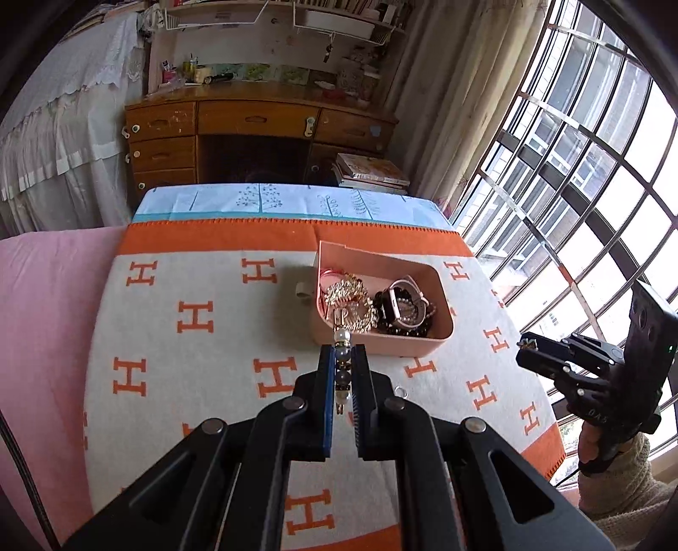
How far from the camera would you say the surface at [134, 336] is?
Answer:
Relative to the camera, the surface at [134, 336] sits at a depth of 23.4 cm.
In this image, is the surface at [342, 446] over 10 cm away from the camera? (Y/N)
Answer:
Y
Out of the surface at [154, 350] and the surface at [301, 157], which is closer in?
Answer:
In the comparison between the surface at [154, 350] and the surface at [301, 157], the closer to the camera is the surface at [154, 350].
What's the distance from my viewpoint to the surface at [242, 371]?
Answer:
The range from the camera to the surface at [242, 371] is 25.3 cm.
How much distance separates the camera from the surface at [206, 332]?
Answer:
The distance from the camera to the surface at [206, 332] comes out to 26.7 cm.
